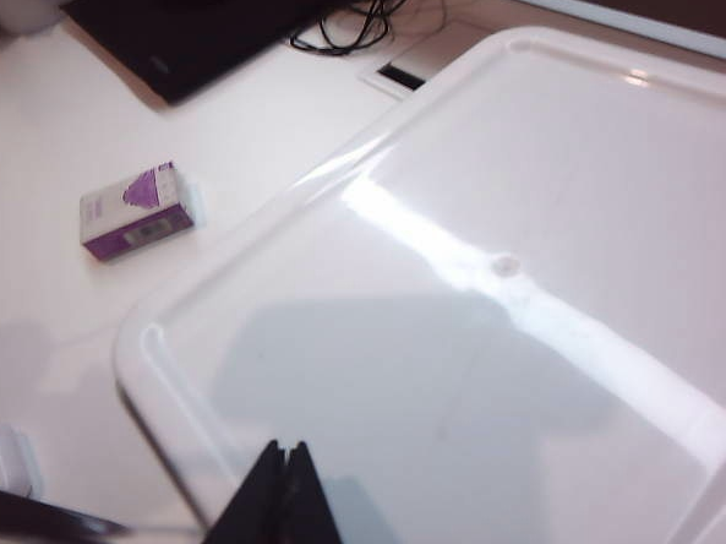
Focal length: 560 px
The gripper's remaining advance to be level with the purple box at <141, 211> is 29 centimeters.
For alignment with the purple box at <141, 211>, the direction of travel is left.
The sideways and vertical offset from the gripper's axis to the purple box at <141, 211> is 14 centimeters left and 10 centimeters down.
